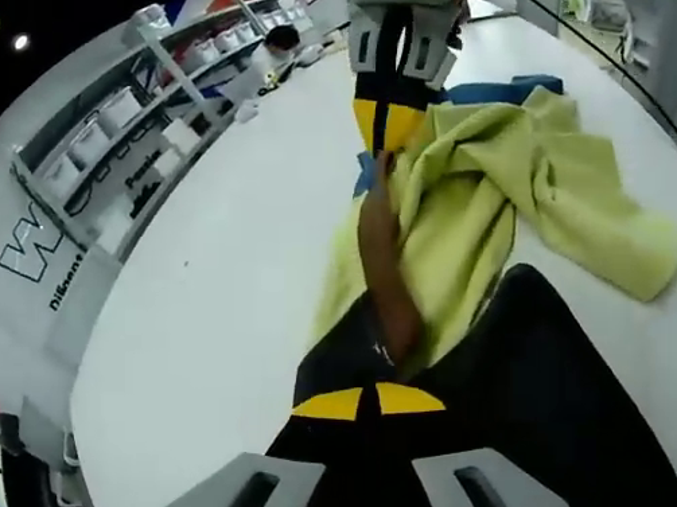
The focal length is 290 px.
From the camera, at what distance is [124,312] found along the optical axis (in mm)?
467

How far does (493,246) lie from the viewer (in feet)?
0.49

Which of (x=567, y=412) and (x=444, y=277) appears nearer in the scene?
(x=567, y=412)

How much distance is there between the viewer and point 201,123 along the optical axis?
235.9 cm

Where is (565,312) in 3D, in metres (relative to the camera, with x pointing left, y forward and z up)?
(-0.107, 0.102, -0.028)

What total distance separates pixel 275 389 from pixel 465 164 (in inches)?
7.63

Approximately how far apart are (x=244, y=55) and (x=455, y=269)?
4152 mm

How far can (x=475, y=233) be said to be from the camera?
0.509 feet

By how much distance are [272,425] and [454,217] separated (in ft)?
0.59

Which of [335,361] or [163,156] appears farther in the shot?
[163,156]

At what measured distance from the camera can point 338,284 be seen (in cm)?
18.6

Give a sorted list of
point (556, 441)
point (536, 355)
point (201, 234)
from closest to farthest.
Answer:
1. point (556, 441)
2. point (536, 355)
3. point (201, 234)

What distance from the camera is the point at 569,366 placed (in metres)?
0.09

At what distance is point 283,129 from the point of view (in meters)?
0.55

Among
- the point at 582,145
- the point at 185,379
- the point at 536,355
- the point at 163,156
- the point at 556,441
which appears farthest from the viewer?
the point at 163,156

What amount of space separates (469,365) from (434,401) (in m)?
0.04

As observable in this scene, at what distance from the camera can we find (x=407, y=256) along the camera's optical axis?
16.8 centimetres

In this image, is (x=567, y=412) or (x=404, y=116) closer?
(x=567, y=412)

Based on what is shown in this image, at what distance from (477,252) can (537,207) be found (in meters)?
0.05

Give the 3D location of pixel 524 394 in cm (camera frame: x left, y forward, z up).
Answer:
(-7.9, 9.3, -6.2)

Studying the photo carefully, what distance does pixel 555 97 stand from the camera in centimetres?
18.2

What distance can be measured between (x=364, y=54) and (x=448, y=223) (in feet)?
0.47

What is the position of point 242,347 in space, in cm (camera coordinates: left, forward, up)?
(7.9, 21.5, -7.6)
